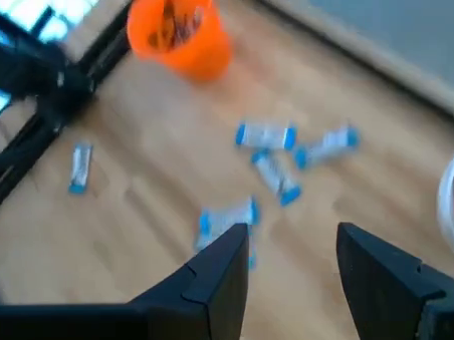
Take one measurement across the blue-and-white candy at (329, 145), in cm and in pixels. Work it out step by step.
Actual size ≈ 9.7 cm
Edge pixels: (295, 158), (358, 135)
Size in pixels = √((358 − 295)² + (158 − 135)²) = 67 px
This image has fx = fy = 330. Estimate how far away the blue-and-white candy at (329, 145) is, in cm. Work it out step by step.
Depth = focal length × actual size / size in pixels = 330 × 9.7 / 67 = 47.8 cm
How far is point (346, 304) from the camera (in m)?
0.427
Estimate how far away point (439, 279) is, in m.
0.067
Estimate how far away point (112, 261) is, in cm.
55.5
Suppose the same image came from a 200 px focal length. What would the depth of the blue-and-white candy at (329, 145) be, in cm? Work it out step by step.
Depth = focal length × actual size / size in pixels = 200 × 9.7 / 67 = 29.0 cm
